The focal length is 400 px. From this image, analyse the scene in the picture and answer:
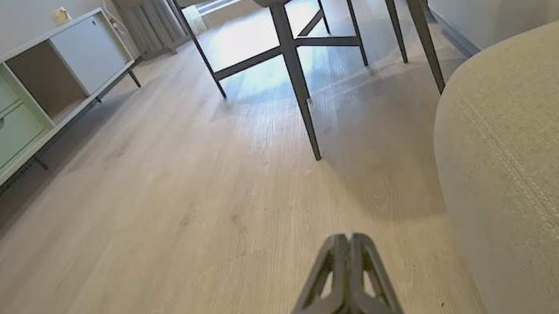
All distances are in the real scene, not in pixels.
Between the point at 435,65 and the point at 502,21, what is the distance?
0.672 ft

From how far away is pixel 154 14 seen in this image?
3.37 metres

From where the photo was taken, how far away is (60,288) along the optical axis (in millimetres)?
1142

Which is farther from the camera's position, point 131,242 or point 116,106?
point 116,106

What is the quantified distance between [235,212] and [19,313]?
2.054 feet

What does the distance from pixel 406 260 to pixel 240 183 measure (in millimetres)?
619

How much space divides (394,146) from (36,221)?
1.36 meters

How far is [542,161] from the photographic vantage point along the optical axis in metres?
0.28

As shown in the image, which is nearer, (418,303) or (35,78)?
(418,303)

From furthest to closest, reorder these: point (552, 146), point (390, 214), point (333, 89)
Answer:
1. point (333, 89)
2. point (390, 214)
3. point (552, 146)

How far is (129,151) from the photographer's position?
183.7 cm

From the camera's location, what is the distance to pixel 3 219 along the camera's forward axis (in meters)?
1.77

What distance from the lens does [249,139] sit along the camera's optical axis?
4.669 feet

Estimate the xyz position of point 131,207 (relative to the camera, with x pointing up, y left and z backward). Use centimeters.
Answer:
(-16.6, 47.3, -137.3)

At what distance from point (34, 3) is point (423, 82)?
2592 mm

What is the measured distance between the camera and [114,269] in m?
1.10

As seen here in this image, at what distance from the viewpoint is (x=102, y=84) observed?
237.7 centimetres

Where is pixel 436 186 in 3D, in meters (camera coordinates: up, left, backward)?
(-0.062, -0.334, -0.807)

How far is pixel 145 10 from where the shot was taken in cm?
335.5

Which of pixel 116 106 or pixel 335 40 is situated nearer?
pixel 335 40

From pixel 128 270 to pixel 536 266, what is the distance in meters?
1.01

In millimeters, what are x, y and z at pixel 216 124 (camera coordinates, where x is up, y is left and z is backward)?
(130, 246, -1677)

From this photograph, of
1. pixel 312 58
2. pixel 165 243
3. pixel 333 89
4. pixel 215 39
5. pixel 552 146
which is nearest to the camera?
pixel 552 146
